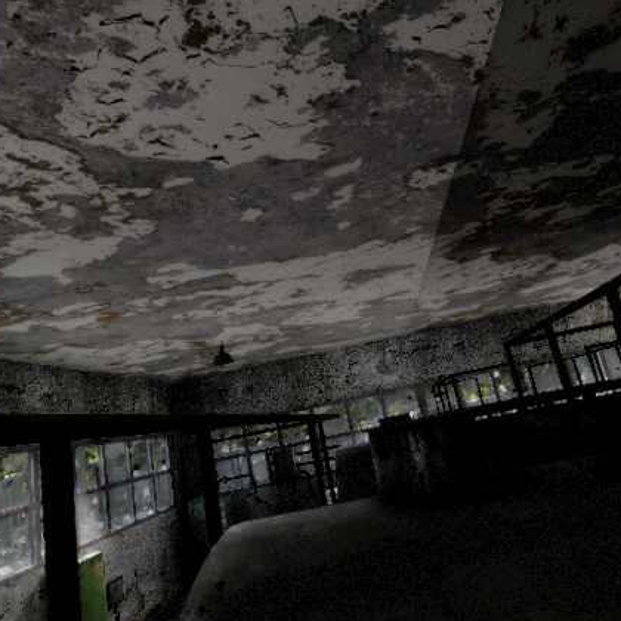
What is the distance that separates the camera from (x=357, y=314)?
12436mm

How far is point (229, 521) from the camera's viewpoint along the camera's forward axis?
16250 millimetres

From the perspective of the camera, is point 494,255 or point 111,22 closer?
point 111,22

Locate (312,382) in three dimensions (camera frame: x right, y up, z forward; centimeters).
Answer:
(13, -268, 1774)

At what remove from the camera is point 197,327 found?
10.7 meters

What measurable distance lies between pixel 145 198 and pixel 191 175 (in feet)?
2.11

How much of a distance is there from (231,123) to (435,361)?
14.6 metres

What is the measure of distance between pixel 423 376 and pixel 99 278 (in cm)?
1279

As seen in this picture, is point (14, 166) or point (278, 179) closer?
point (14, 166)

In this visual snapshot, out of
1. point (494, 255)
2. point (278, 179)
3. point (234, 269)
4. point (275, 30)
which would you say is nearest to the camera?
point (275, 30)

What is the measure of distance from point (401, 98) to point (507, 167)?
2.35 metres

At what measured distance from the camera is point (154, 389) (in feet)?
54.9

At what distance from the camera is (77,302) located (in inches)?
306

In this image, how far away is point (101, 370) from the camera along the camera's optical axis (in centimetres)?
1335

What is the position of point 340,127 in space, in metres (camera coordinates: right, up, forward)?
(0.30, 1.72, 4.43)

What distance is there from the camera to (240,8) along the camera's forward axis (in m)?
3.02

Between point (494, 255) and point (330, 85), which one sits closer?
point (330, 85)

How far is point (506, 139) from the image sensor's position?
513 centimetres

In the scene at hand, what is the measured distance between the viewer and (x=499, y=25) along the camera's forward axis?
350 cm

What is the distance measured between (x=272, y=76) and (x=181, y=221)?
2.50m

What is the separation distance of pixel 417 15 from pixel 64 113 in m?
2.72

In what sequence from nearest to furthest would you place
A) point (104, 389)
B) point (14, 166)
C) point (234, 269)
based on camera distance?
point (14, 166) < point (234, 269) < point (104, 389)

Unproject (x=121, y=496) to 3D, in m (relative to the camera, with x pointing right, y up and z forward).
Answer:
(-19.62, -19.45, 51.08)
